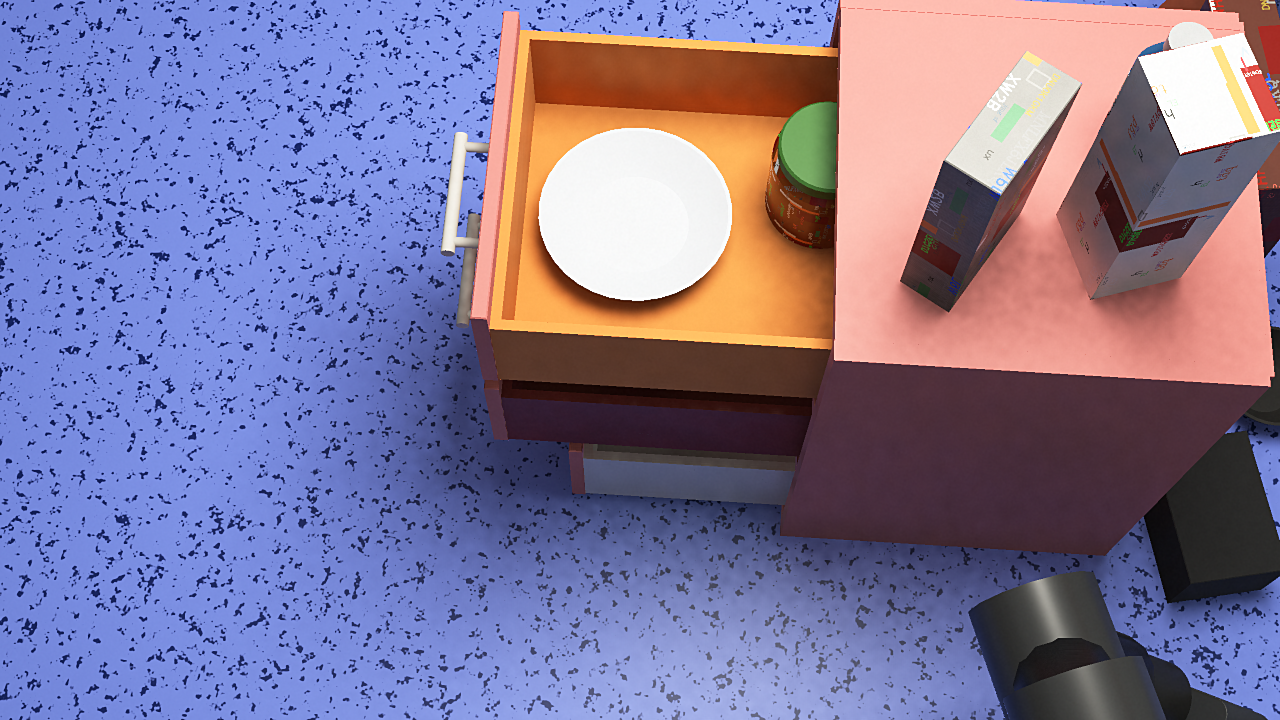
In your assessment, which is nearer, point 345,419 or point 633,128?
point 633,128

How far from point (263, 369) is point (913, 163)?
70.8cm

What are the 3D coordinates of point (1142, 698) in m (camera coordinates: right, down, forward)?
(0.328, 0.221, 1.097)

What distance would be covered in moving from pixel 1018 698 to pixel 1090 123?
42.7 centimetres

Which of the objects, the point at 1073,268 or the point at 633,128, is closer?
the point at 1073,268

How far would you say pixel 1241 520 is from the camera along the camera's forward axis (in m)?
1.507

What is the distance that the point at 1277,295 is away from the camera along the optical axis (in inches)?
65.74

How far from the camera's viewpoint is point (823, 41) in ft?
5.828

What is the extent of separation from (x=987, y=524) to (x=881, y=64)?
45.7 centimetres

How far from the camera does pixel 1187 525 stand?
150.5cm

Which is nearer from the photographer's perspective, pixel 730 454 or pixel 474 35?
pixel 730 454

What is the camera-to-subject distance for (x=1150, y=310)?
1.187m

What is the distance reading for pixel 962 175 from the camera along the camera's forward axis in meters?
1.031

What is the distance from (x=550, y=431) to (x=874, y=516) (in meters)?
0.306

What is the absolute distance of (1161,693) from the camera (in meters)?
1.272

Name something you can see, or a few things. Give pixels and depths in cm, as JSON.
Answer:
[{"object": "box", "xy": [1215, 527], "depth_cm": 150.5}]

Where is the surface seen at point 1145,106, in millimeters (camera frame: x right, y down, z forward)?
(308, -155, 1027)

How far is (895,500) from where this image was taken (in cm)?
145.2
